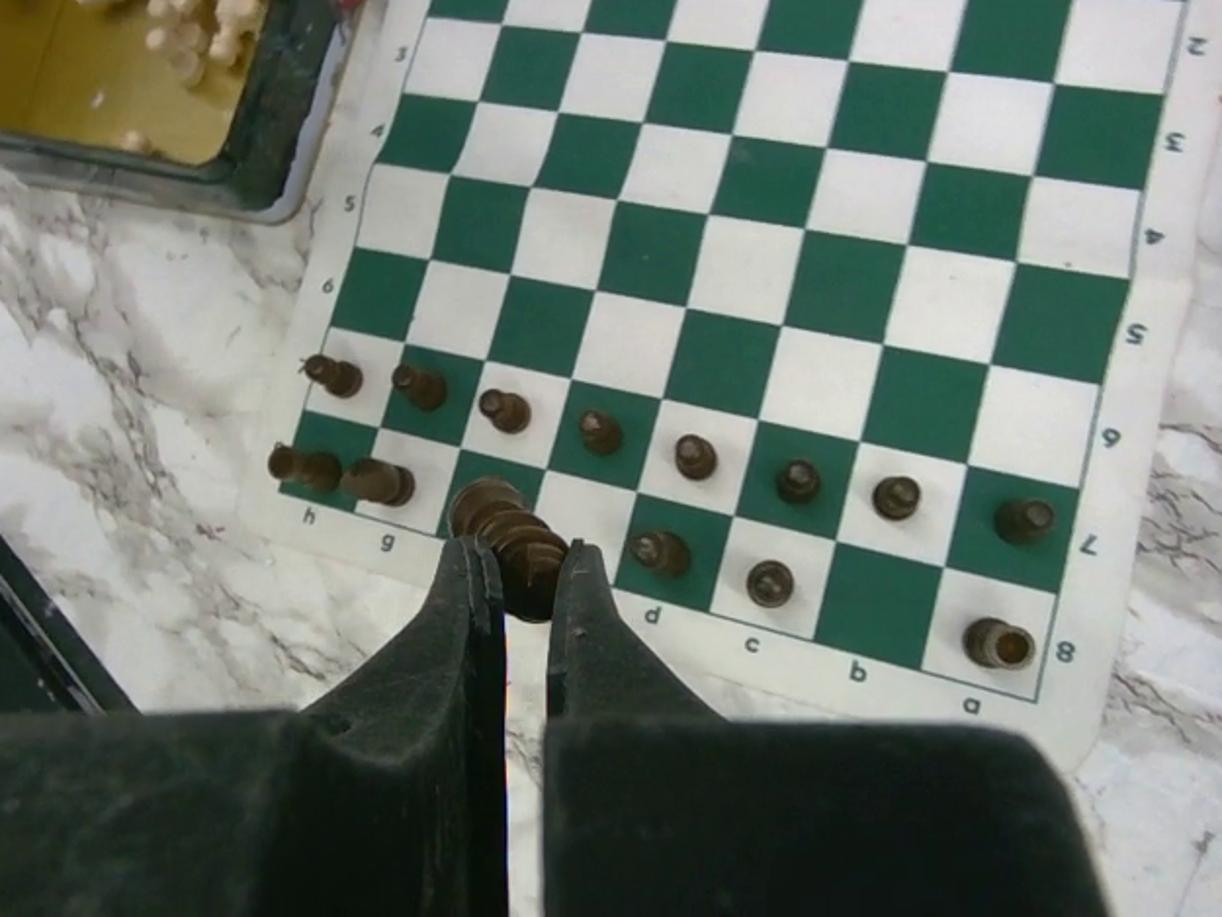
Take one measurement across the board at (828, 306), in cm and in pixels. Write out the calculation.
True size ≈ 33.4 cm
Opposite edges: (324, 201), (1167, 377)
Apparent size = √((1167 − 324)² + (377 − 201)²) = 861 px
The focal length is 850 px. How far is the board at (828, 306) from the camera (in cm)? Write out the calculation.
Depth = focal length × true size ÷ apparent size = 850 × 33.4 ÷ 861 = 33.0 cm
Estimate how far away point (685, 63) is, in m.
0.346
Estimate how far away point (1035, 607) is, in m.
0.285
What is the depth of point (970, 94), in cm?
31.7
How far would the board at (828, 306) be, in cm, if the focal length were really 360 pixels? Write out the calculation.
Depth = focal length × true size ÷ apparent size = 360 × 33.4 ÷ 861 = 14.0 cm
